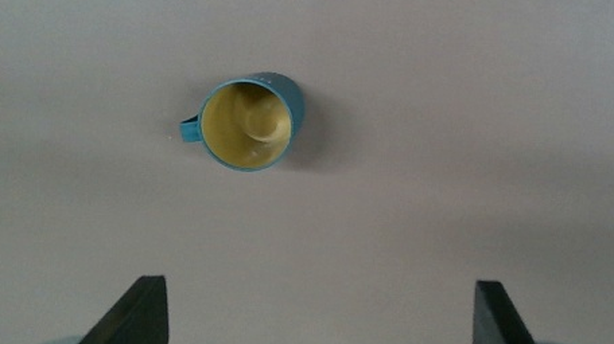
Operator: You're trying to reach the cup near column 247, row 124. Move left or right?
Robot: Left.
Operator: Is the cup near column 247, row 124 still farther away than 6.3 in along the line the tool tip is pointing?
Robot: Yes.
